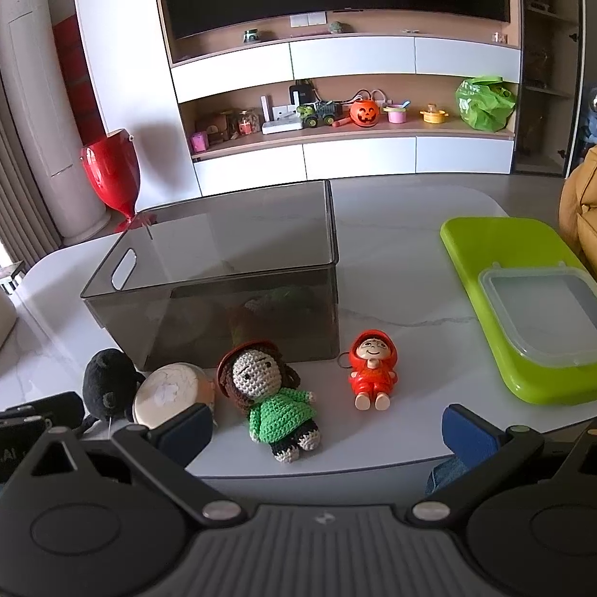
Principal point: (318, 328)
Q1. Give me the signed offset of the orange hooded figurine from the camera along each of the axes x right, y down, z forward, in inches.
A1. (1.8, 1.2, 14.2)

